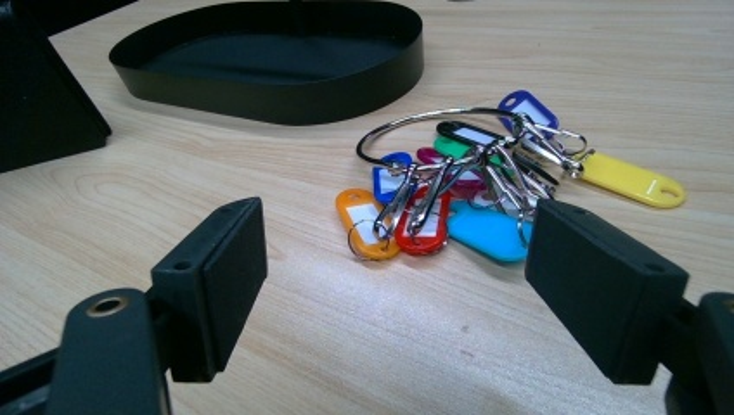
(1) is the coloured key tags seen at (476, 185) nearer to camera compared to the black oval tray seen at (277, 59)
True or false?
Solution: True
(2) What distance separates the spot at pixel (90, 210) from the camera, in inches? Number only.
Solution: 8.6
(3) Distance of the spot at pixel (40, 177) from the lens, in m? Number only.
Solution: 0.253
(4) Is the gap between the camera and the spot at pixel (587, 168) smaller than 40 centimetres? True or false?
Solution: True
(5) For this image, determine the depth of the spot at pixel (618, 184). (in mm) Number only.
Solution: 171
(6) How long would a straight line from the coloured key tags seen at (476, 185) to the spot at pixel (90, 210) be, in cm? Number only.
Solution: 21.7
